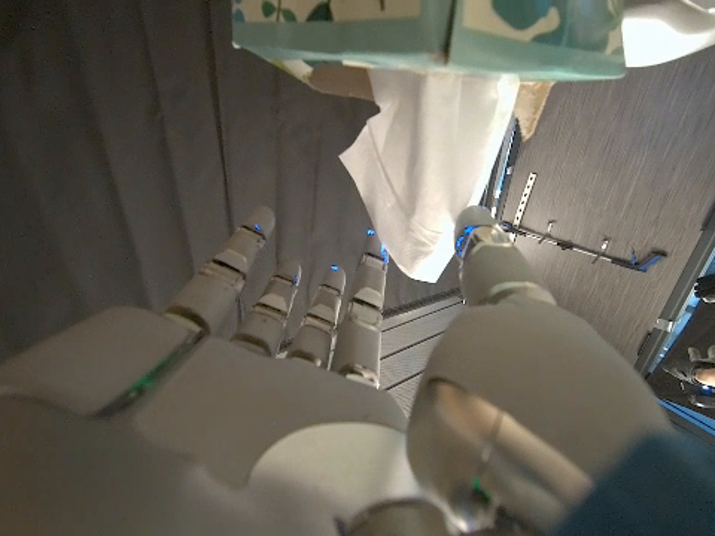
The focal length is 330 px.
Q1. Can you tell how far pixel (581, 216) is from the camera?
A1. 78.1 inches

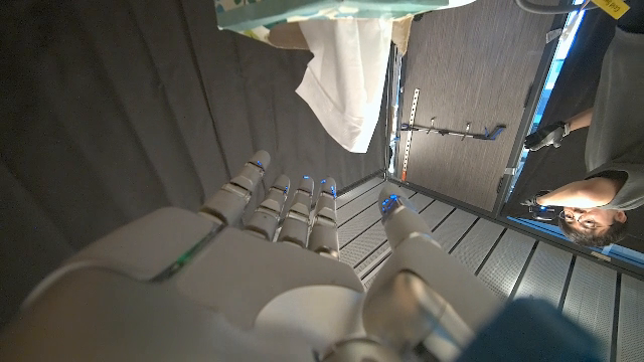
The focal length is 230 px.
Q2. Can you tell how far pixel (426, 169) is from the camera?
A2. 97.2 inches

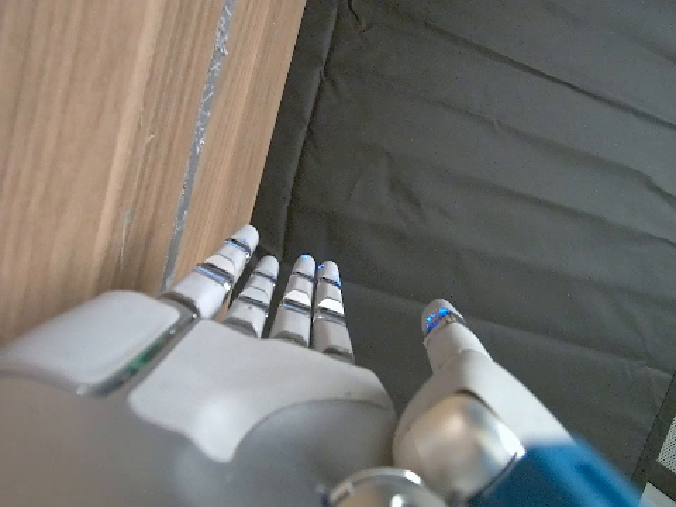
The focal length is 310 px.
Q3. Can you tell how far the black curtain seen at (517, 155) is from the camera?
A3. 20.2 inches

